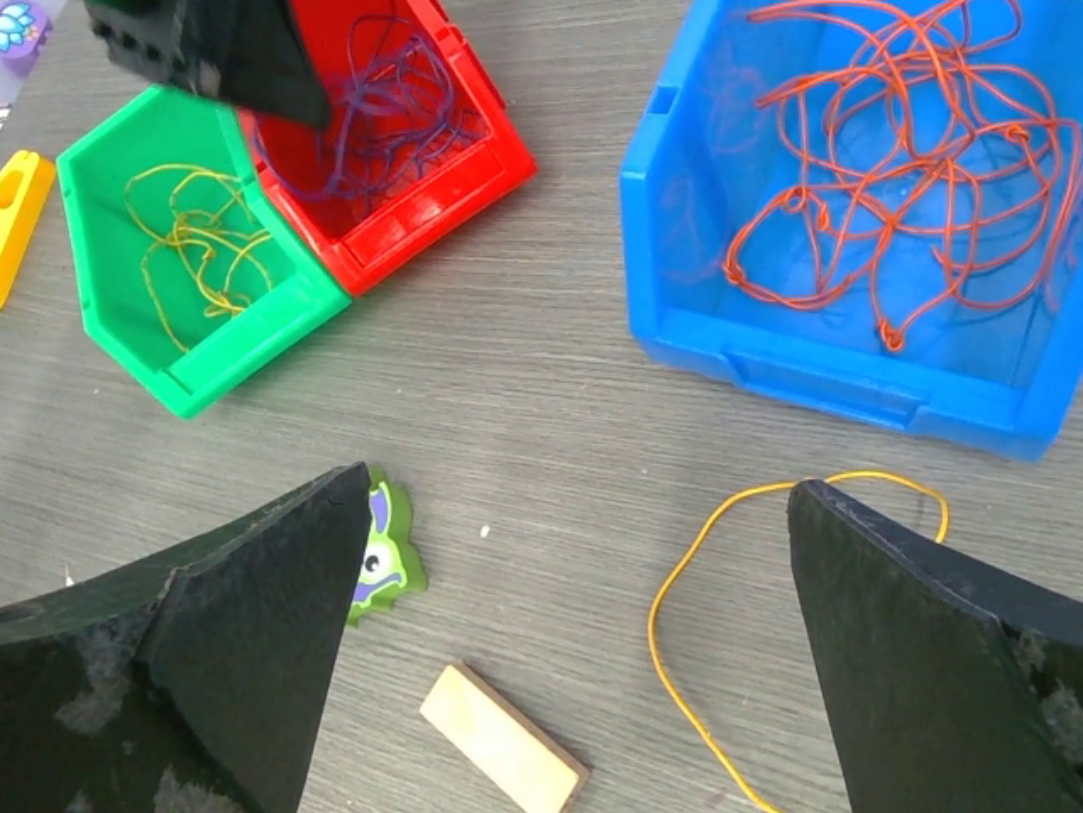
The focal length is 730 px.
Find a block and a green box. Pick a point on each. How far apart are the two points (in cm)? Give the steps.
Block: at (488, 729), depth ~ 30.3 cm
Green box: at (175, 127), depth ~ 44.0 cm
Gap across the image ~ 36.9 cm
Depth gap = 44.0 - 30.3 = 13.7 cm
Distance = sqrt(gap across the image**2 + depth gap**2) = sqrt(36.9**2 + 13.7**2) = 39.4 cm
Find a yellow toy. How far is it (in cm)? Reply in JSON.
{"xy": [4, 212], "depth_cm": 56.2}
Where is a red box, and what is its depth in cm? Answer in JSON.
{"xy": [362, 237], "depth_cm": 37.9}
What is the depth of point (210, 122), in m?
0.448
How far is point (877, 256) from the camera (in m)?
0.318
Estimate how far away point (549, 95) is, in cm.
42.3
